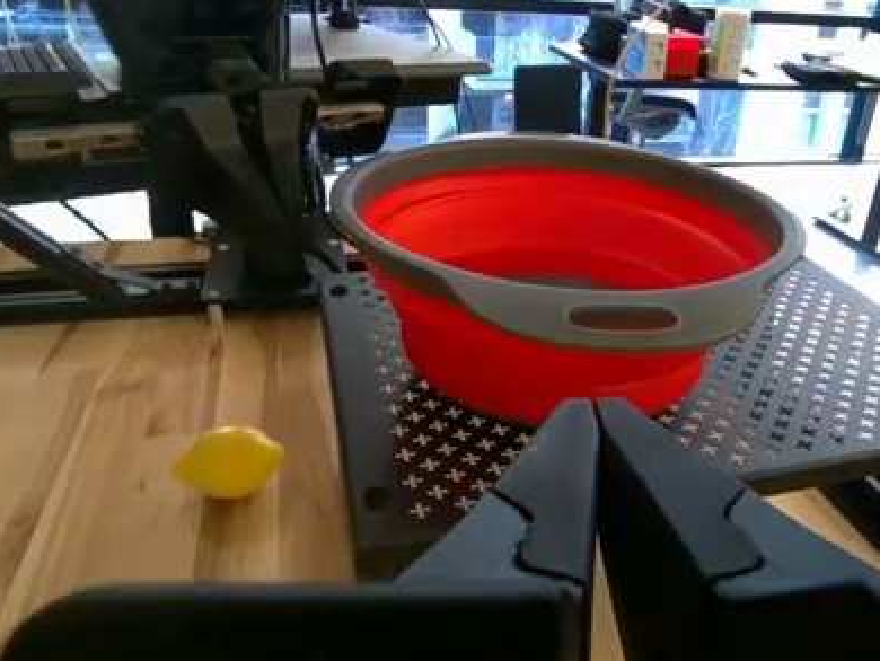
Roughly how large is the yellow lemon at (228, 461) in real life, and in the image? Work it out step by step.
True span ≈ 4.6 cm
Edge pixels: (197, 440), (262, 484)
Span in pixels = √((262 - 197)² + (484 - 440)²) = 78 px
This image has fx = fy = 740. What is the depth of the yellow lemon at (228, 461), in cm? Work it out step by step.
Depth = focal length · true span / span in pixels = 740 · 4.6 / 78 = 43.6 cm
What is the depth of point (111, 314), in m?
0.63
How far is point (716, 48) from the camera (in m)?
2.50
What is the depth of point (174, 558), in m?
0.40
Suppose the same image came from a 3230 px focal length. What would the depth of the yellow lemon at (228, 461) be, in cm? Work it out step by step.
Depth = focal length · true span / span in pixels = 3230 · 4.6 / 78 = 190.5 cm
